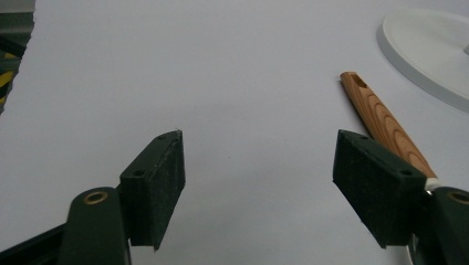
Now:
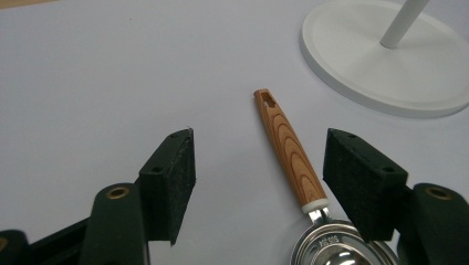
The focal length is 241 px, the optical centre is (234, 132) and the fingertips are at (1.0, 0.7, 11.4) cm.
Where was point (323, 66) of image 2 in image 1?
[408, 62]
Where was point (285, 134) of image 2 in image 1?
[384, 112]
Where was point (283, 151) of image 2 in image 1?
[384, 128]
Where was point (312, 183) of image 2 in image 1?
[421, 161]
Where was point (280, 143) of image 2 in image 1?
[379, 121]
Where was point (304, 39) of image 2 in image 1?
[386, 35]
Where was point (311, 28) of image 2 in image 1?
[391, 27]
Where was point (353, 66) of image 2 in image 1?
[437, 67]
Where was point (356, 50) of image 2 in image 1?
[439, 53]
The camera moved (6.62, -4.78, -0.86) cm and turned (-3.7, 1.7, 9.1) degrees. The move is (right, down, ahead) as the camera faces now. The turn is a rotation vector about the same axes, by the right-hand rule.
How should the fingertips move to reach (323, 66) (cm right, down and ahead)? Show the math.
Match in image 1: (408, 62)
Lens distortion: small
Corrected for the turn = (408, 62) rotated by (3.7, -1.7, -9.1) degrees = (387, 20)
Shift in x = 387 - 323 = 64 px
Pixels from centre = 387 - 234 = 153 px
Depth = (focal length * move right - pixels from centre * move ahead) / shift = (241 * 6.62 - 153 * (-0.86)) / 64 = (1595.42 - (-131.58)) / 64 = 1727 / 64 = 27.0 cm
Right of the camera = (x - centre x) * depth / focal length = (323 - 234) * 27.0 / 241 = 10.0 cm
Down from the camera = (y - centre y) * depth / focal length = (66 - 132) * 27.0 / 241 = -7.4 cm
Offset = (right, down, depth) - fingertips = (10.0, -7.4, 27.0) - (1.0, 0.7, 11.4) = (9.0, -8.1, 15.6) cm
If I closed now, would that point be between the fingertips? no
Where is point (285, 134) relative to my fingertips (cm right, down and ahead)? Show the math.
Match in image 1: (384, 112)
Lens distortion: small
Corrected for the turn = (384, 112) rotated by (3.7, -1.7, -9.1) degrees = (370, 74)
Shift in x = 370 - 285 = 85 px
Pixels from centre = 370 - 234 = 136 px
Depth = (focal length * move right - pixels from centre * move ahead) / shift = (241 * 6.62 - 136 * (-0.86)) / 85 = (1595.42 - (-116.96)) / 85 = 1712.38 / 85 = 20.1 cm
Right of the camera = (x - centre x) * depth / focal length = (285 - 234) * 20.1 / 241 = 4.3 cm
Down from the camera = (y - centre y) * depth / focal length = (134 - 132) * 20.1 / 241 = 0.2 cm
Offset = (right, down, depth) - fingertips = (4.3, 0.2, 20.1) - (1.0, 0.7, 11.4) = (3.3, -0.5, 8.7) cm
If I closed now, would that point be between the fingertips? no
